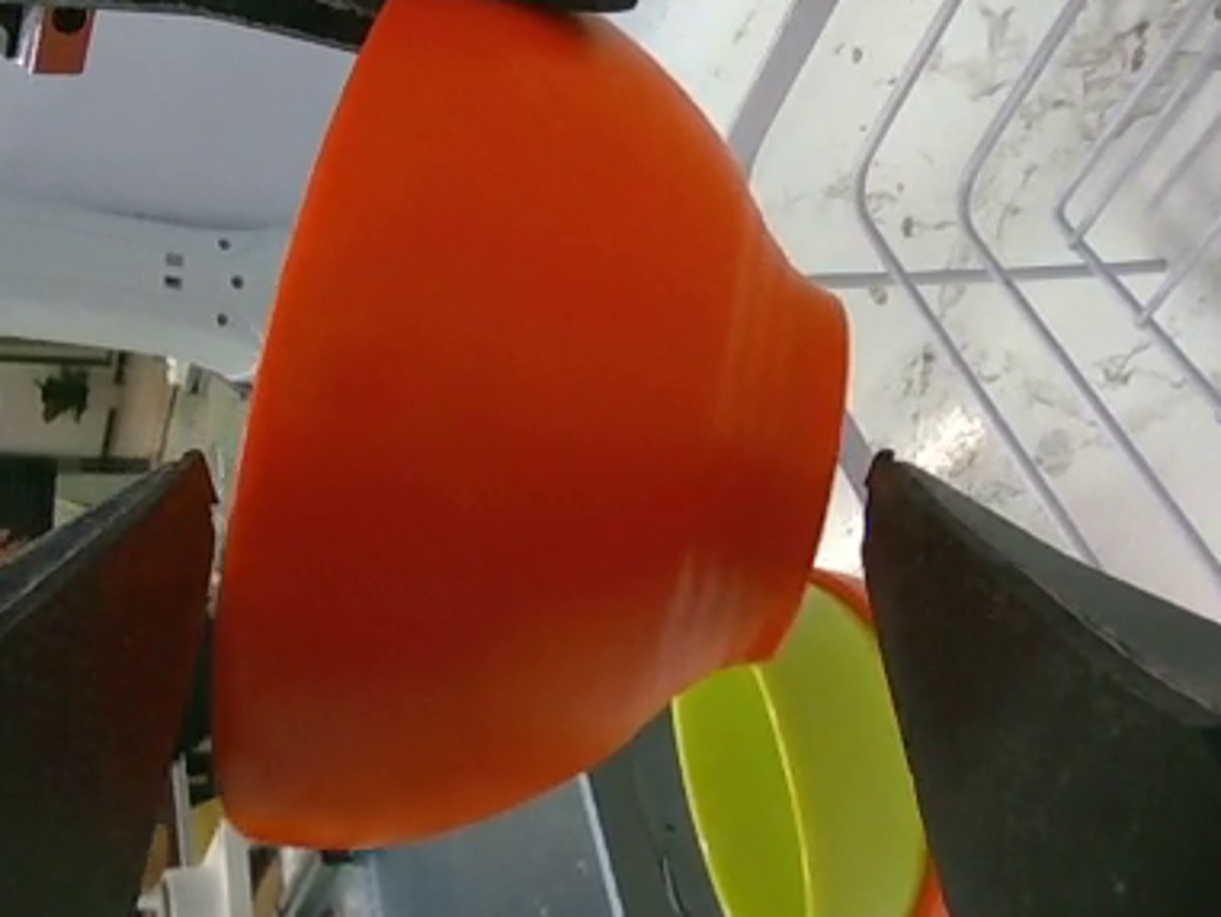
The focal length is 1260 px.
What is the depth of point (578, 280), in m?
0.12
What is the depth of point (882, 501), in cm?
14.0
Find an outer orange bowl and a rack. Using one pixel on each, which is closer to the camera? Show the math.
Outer orange bowl: at (546, 408), depth ≈ 11.9 cm
Rack: at (1203, 216), depth ≈ 31.2 cm
Compare the depths: 11.9 < 31.2
Answer: outer orange bowl
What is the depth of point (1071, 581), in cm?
10.3
